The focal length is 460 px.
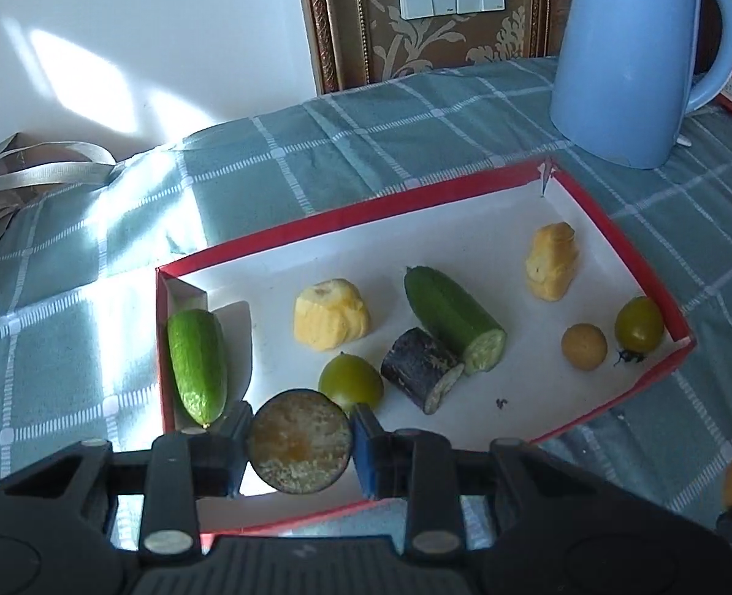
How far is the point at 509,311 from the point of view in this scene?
29.1cm

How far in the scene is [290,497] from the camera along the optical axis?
0.724 ft

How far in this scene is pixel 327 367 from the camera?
23.8 centimetres

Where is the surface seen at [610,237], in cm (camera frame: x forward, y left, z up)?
(29.6, -17.9, 4.3)

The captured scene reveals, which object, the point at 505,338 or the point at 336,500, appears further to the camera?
the point at 505,338

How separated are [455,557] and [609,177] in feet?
1.392

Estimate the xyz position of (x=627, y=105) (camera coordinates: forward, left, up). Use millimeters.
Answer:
(359, -257, 180)

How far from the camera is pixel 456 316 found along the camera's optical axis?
25.4cm

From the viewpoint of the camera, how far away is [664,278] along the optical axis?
308 millimetres

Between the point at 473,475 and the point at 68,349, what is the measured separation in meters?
0.308

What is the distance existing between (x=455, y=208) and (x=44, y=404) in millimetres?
334

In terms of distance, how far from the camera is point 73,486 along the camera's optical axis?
0.067m

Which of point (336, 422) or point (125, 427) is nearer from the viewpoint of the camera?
point (336, 422)

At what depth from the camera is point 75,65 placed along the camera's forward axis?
454mm

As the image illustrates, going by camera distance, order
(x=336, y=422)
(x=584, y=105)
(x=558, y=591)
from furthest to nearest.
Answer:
1. (x=584, y=105)
2. (x=336, y=422)
3. (x=558, y=591)

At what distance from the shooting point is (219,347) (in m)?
0.256

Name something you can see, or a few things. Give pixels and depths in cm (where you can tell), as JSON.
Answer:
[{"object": "dark cut chunk", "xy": [420, 368], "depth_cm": 23.2}, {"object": "green tomato", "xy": [352, 382], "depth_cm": 23.1}, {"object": "halved cucumber", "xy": [453, 319], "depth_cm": 25.5}, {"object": "red tray", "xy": [621, 392]}, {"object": "tan round fruit", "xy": [585, 345], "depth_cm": 24.8}, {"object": "blue kettle", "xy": [631, 53], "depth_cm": 32.4}]

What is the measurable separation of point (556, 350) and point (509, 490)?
214 millimetres
